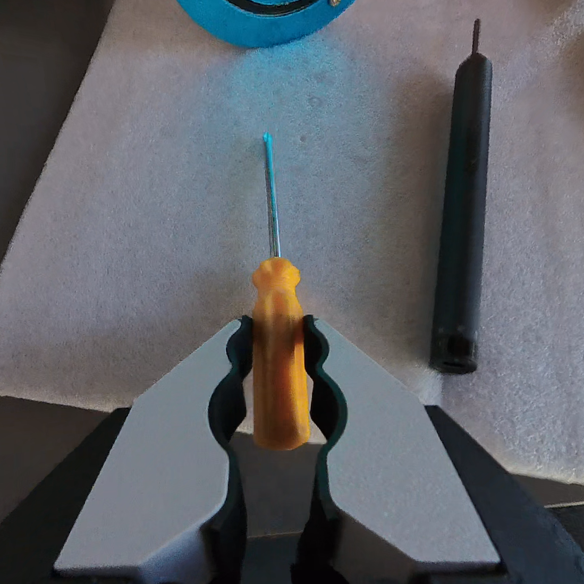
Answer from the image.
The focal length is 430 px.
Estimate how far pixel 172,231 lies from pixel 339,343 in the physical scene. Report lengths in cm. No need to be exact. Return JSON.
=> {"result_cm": 10}
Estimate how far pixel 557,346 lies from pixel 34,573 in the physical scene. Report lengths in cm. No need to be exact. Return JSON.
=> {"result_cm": 18}
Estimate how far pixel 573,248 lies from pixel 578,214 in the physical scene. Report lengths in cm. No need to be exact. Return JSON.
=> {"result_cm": 2}
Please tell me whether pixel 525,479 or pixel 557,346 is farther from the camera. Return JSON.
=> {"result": "pixel 557,346"}
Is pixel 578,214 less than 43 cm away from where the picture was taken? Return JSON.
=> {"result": true}
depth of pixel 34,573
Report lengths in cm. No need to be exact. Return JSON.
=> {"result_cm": 6}
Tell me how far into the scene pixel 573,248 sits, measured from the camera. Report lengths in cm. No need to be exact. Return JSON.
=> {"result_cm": 19}
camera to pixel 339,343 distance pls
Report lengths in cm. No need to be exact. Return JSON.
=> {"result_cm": 12}
